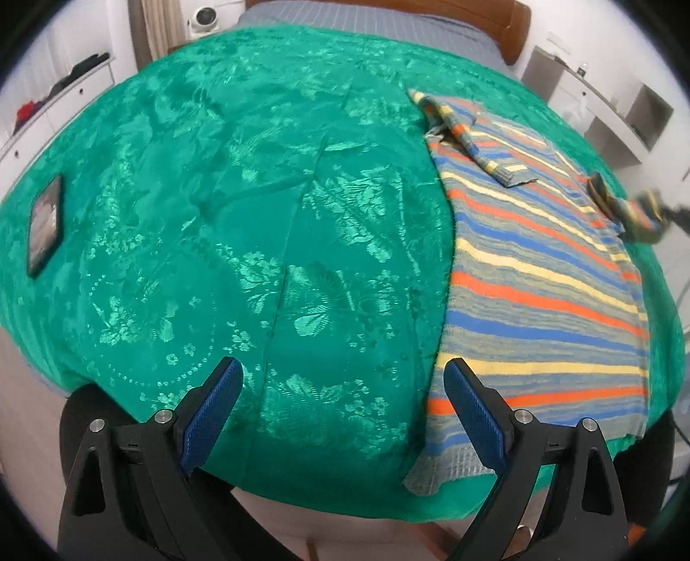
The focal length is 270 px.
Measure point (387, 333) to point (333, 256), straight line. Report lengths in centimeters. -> 6.1 cm
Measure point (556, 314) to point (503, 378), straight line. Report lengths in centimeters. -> 7.6 cm
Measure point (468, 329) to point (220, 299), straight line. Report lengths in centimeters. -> 15.6 cm
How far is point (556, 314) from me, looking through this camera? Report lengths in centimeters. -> 15.5 cm
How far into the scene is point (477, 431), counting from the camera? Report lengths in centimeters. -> 7.4 cm
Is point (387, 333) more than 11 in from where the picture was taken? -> Nope
